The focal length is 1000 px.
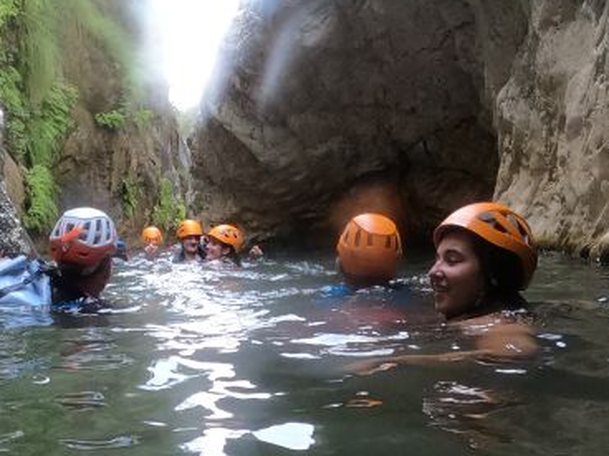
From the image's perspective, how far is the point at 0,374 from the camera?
11.4 feet

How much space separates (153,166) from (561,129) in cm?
1396

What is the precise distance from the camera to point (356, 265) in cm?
574

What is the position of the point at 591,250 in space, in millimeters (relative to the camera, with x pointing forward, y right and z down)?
(8083, 2169, 147)

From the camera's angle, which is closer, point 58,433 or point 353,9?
point 58,433

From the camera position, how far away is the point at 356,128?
13953 mm

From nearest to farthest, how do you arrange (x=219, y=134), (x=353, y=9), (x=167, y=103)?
1. (x=353, y=9)
2. (x=219, y=134)
3. (x=167, y=103)

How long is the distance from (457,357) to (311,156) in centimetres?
1089

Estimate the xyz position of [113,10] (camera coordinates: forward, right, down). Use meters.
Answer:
(20.02, -3.91, -4.46)

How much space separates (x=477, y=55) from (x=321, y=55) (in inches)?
82.5

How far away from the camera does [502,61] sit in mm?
10453

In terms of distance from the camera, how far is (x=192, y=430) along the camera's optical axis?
259cm

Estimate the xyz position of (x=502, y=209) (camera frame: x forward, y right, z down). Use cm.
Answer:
(478, 90, -10)

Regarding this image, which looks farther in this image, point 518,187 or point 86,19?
point 86,19

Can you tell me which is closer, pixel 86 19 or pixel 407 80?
pixel 407 80

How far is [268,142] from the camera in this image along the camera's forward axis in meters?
14.4

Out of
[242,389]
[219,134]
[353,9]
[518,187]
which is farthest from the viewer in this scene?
[219,134]

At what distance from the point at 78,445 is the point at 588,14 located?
710cm

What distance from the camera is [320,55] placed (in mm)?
12770

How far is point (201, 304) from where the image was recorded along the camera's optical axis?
243 inches

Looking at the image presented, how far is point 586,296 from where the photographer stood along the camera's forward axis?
18.5 ft

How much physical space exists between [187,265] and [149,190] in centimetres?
1092

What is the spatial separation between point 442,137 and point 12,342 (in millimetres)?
10218
